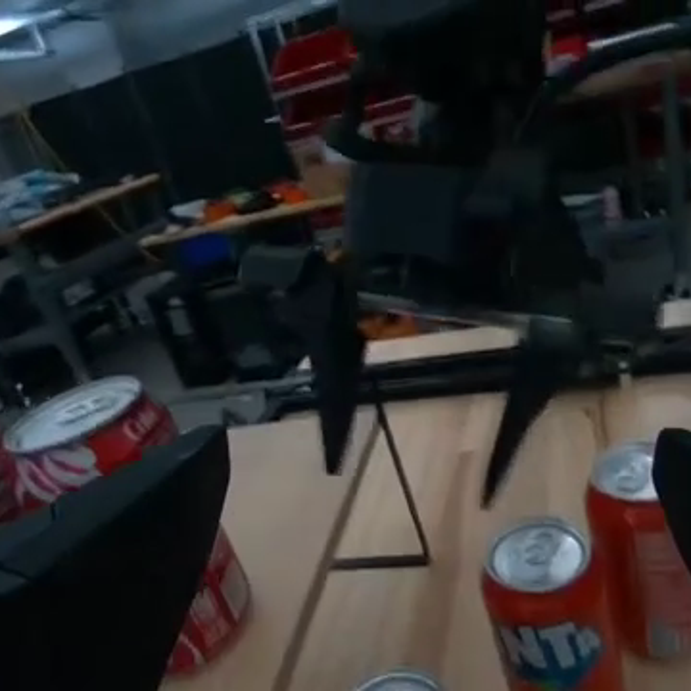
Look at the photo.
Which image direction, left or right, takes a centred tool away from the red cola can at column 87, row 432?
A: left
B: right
B
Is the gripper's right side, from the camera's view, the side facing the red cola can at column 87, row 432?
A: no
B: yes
A
